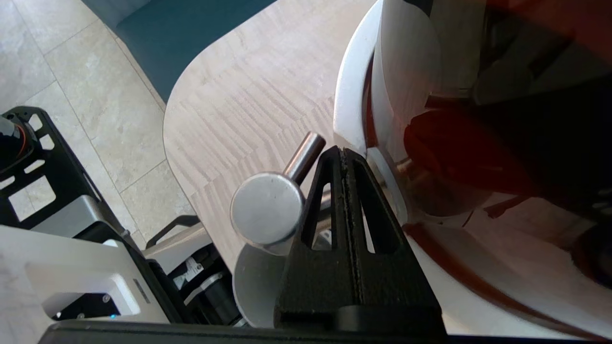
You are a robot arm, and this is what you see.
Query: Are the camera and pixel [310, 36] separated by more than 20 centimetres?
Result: Yes
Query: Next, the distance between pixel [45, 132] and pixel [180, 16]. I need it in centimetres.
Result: ~60.2 centimetres
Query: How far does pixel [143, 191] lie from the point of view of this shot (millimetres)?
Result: ~1293 millimetres
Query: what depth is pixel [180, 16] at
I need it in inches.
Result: ~37.2 inches
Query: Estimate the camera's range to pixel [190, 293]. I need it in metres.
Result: ~0.931 metres
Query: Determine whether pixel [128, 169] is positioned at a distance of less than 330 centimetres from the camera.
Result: Yes
